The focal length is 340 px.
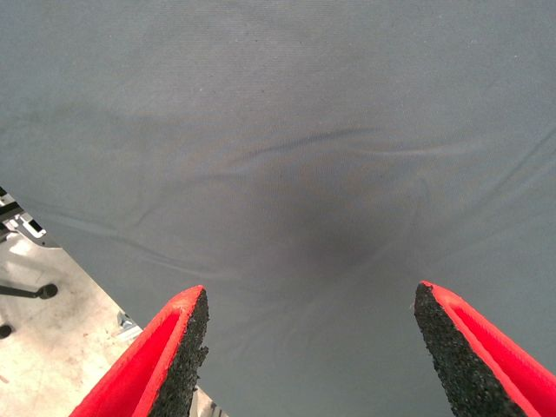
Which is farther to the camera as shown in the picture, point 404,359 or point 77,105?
point 404,359

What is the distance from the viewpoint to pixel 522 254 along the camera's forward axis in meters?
0.282

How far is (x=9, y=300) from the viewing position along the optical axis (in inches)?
63.19

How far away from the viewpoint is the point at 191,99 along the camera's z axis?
0.243m

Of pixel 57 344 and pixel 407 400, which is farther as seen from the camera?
pixel 57 344

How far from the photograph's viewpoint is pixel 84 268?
1.028 ft

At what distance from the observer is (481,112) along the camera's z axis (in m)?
0.236

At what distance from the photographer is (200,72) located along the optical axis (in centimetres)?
23.5

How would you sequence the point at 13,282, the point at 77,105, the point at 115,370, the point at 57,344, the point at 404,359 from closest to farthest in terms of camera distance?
1. the point at 115,370
2. the point at 77,105
3. the point at 404,359
4. the point at 13,282
5. the point at 57,344

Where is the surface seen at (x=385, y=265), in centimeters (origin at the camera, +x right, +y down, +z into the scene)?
(9.1, 4.4, 29.3)

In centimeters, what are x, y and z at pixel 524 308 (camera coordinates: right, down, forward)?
(22.4, 8.7, 30.5)

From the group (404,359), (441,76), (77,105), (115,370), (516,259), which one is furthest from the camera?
(404,359)

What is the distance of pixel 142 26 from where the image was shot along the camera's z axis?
0.225 meters

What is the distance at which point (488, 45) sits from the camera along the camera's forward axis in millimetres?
218

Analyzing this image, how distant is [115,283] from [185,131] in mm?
169

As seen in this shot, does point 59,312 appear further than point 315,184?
Yes

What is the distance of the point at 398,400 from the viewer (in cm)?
36.4

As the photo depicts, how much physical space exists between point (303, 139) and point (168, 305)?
0.619ft

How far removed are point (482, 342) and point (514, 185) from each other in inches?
9.15

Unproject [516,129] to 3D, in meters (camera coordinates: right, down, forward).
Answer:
(0.170, -0.062, 0.239)

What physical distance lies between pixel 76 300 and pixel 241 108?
5.607 feet

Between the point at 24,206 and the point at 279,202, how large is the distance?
0.223 metres

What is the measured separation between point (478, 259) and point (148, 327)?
0.289 m
